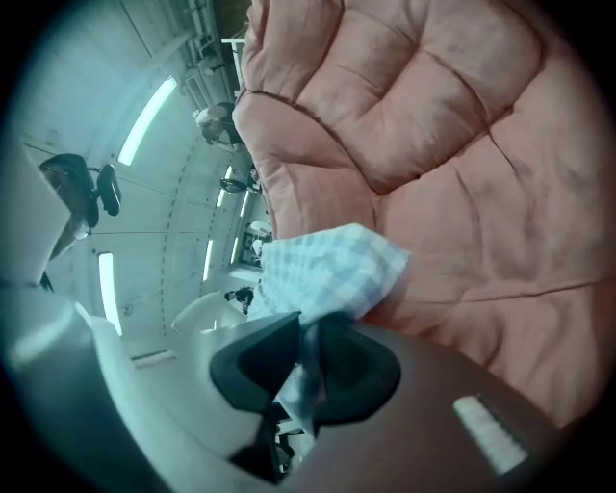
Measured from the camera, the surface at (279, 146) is 0.279 metres away.
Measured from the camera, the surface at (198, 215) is 3.286 metres away.
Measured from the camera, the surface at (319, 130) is 0.260 metres away.
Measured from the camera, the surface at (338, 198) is 0.237 metres away.
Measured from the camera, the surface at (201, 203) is 3.288 metres away.
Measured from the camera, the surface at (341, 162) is 0.264 metres away.
